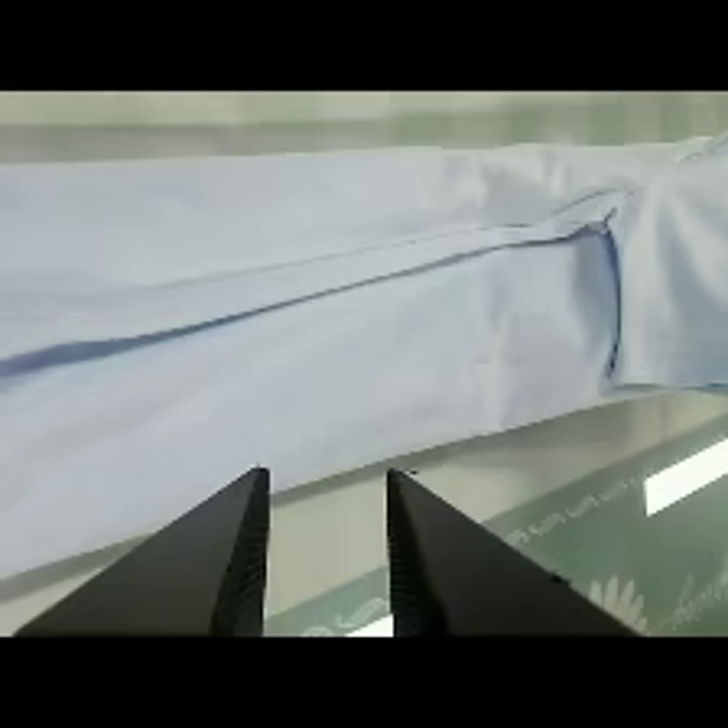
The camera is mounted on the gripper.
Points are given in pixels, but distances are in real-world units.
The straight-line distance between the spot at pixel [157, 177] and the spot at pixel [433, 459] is 18.6 cm.
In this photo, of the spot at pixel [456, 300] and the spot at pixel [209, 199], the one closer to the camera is the spot at pixel [209, 199].
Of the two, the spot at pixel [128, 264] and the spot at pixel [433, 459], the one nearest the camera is the spot at pixel [128, 264].
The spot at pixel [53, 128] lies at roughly 25.2 cm from the camera.
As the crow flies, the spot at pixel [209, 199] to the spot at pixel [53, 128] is 6.0 cm.
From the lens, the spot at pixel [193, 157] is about 28.5 cm away.
